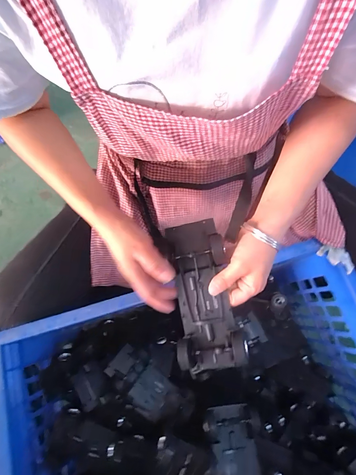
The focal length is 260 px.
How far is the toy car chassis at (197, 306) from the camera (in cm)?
34.3
